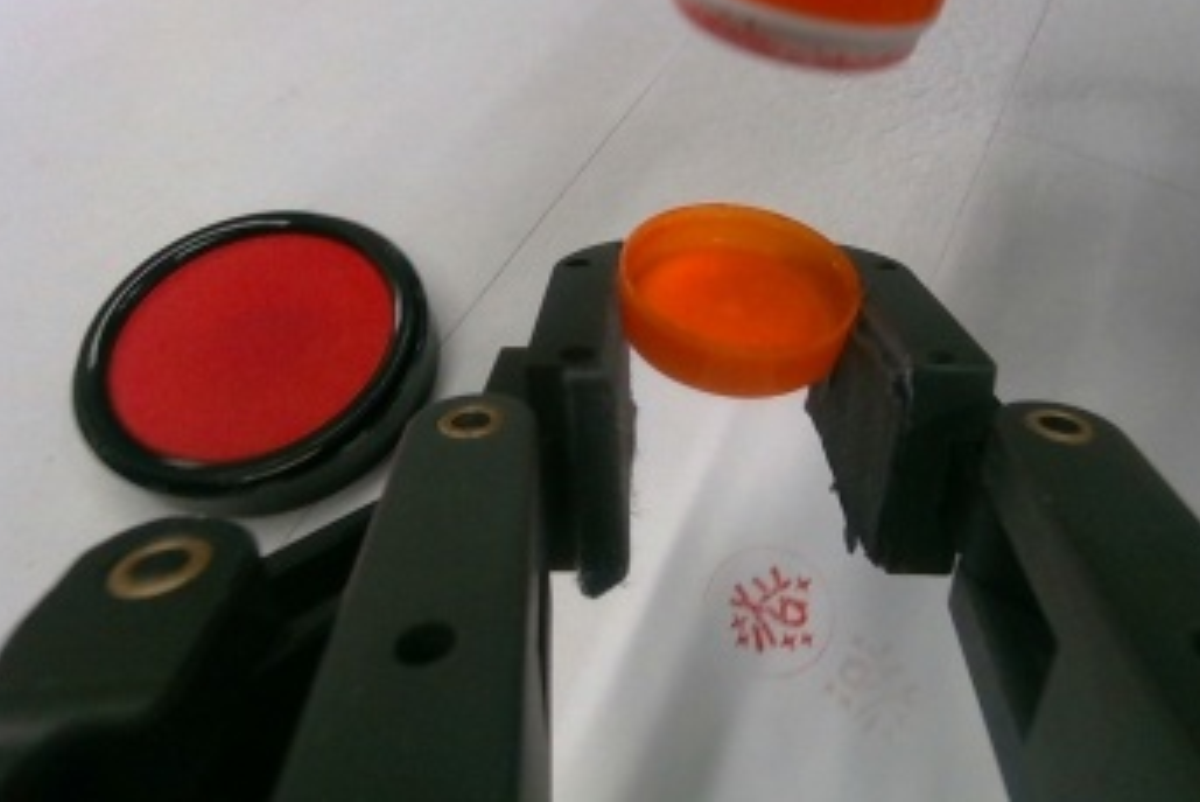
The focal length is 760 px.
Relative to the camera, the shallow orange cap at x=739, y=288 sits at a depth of 8 centimetres.
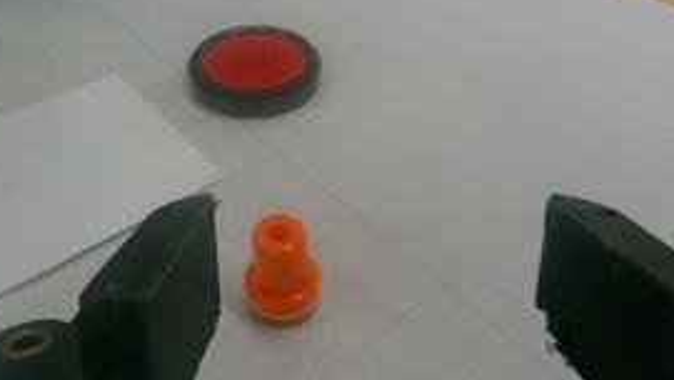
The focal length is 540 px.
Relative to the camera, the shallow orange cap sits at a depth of 18 centimetres.
